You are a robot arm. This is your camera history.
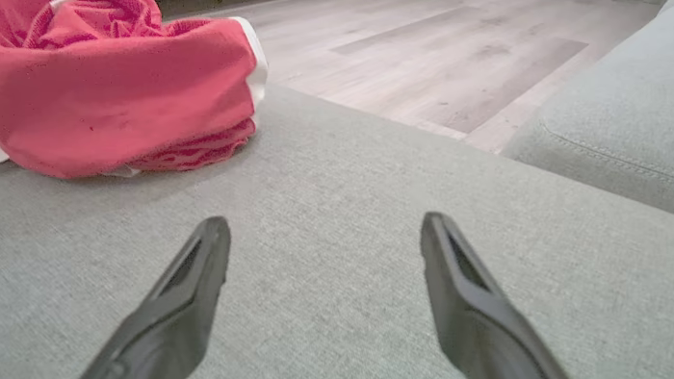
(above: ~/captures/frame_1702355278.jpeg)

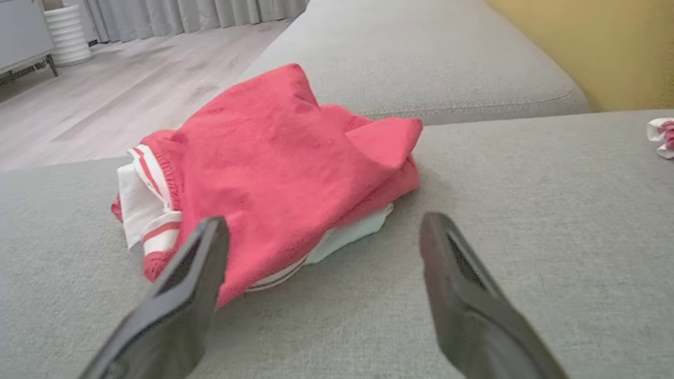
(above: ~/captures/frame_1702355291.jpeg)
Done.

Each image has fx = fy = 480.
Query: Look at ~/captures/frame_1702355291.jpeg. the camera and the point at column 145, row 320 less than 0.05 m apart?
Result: no
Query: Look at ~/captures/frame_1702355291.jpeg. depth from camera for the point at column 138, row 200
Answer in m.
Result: around 0.289 m
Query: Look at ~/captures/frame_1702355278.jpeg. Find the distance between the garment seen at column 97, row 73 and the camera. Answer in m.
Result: around 0.270 m
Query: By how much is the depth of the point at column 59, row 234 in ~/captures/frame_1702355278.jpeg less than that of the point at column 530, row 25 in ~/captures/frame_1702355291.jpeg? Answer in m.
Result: 0.743 m
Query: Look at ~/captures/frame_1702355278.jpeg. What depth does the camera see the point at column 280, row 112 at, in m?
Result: around 0.417 m
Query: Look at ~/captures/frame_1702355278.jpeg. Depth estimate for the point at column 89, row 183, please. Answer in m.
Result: around 0.298 m
